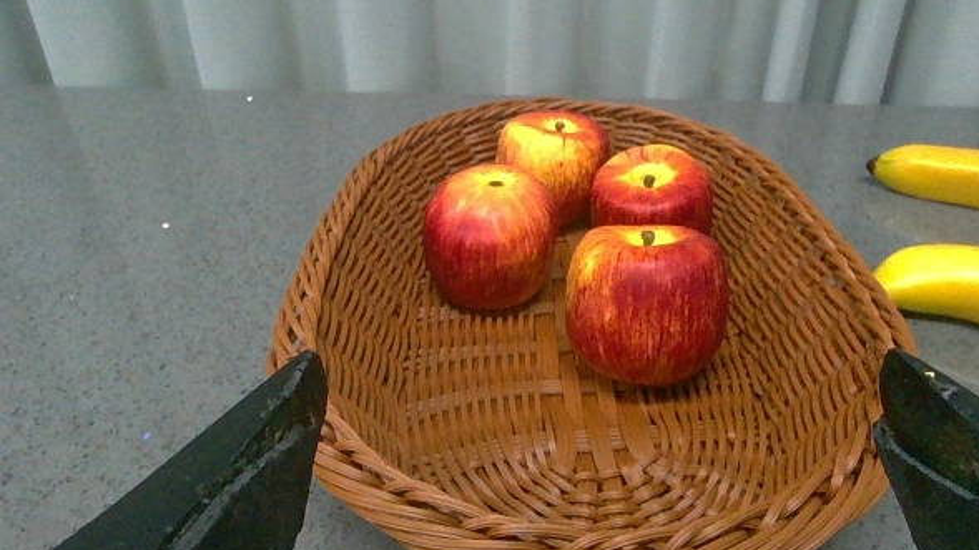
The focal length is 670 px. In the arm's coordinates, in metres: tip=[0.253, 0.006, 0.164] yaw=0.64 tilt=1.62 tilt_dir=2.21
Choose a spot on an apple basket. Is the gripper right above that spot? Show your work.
Apple basket: at (550, 545)
Going straight down, the gripper lands: below the image
Error right in the image: about -0.001 m
Error up in the image: about 0.031 m
Image right, in the arm's axes = (cos(yaw), sin(yaw)) = (cos(0.64), sin(0.64)) = (0.802, 0.597)
Image up, in the arm's axes = (-sin(yaw), cos(yaw)) = (-0.597, 0.802)
Move = error right * image right + error up * image up = -0.001 * (0.802, 0.597) + 0.031 * (-0.597, 0.802) = (-0.019, 0.024) m
Goal = tip + move = (0.253, 0.006) + (-0.019, 0.024) = (0.234, 0.030) m
Distance to move = sqrt((-0.019)^2 + 0.024^2) = 0.031 m
Lined up (within 0.02 m)? 0.031 >= 0.02, so no
